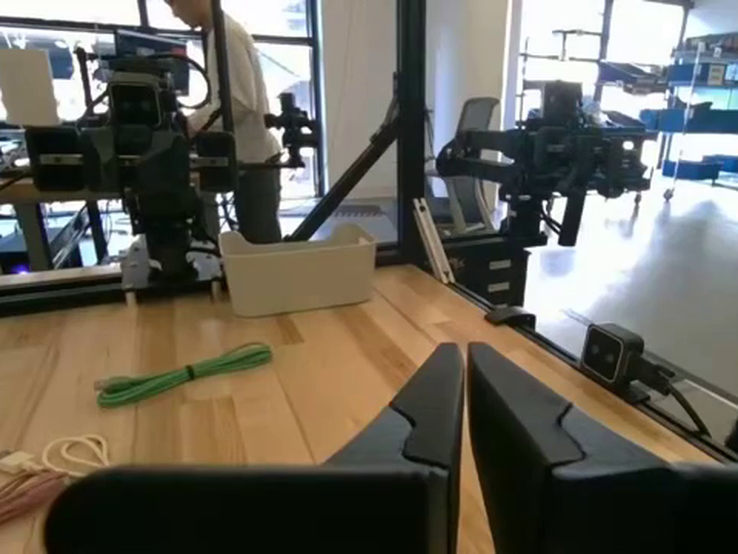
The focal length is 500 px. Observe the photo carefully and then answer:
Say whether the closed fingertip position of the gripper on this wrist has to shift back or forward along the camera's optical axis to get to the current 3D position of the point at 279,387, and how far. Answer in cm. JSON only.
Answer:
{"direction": "forward", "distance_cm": 37.2}

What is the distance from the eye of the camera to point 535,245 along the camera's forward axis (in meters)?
0.903

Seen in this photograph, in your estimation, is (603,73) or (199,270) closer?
(199,270)

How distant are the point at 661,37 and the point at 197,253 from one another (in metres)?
4.448

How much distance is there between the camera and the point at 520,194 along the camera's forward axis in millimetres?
864

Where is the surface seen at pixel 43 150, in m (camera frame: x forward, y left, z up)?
(0.519, 0.316, 0.124)

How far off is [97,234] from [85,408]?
9.179 ft

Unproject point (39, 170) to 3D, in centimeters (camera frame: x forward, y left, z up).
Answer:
(52.0, 32.1, 10.4)

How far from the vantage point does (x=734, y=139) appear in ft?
12.740

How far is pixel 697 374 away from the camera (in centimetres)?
207.2

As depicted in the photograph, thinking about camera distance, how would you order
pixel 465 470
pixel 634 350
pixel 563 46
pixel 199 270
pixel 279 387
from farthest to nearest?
pixel 563 46, pixel 199 270, pixel 279 387, pixel 634 350, pixel 465 470

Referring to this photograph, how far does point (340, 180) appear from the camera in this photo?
75.7cm

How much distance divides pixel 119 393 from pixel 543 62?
13.641 ft

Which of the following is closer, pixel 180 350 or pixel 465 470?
pixel 465 470

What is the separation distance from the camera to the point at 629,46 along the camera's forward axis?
383.6cm

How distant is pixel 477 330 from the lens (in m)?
0.585

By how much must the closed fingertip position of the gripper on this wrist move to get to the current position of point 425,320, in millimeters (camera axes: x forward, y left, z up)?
(506, -49, -34)

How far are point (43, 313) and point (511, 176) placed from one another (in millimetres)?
716

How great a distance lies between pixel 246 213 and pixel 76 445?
5.837 feet

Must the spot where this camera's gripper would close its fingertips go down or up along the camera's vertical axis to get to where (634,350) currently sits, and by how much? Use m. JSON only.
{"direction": "down", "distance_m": 0.046}

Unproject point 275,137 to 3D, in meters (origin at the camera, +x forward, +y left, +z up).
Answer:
(2.268, 0.406, 0.616)

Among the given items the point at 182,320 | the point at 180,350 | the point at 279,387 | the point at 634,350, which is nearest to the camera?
the point at 634,350

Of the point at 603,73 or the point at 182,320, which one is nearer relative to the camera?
the point at 182,320

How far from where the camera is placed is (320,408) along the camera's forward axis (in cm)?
44.2

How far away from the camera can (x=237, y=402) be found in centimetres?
45.7

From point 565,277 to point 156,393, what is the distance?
3151mm

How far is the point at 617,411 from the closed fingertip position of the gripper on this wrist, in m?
0.376
